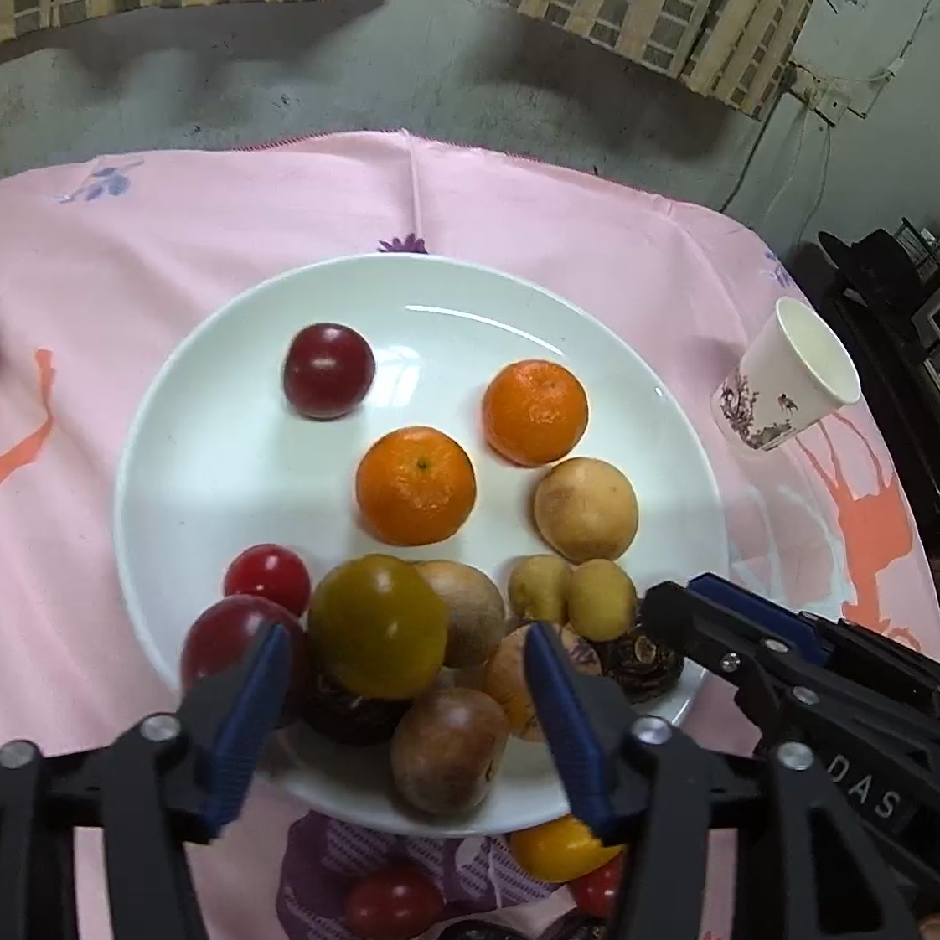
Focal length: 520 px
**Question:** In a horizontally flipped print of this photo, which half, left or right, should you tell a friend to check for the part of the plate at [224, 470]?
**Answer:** right

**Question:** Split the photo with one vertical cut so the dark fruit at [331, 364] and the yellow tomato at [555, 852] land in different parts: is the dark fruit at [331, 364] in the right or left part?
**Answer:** left

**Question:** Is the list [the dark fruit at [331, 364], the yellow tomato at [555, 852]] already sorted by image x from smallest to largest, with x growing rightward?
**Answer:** yes

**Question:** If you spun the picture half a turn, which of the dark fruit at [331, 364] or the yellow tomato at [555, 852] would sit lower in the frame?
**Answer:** the dark fruit

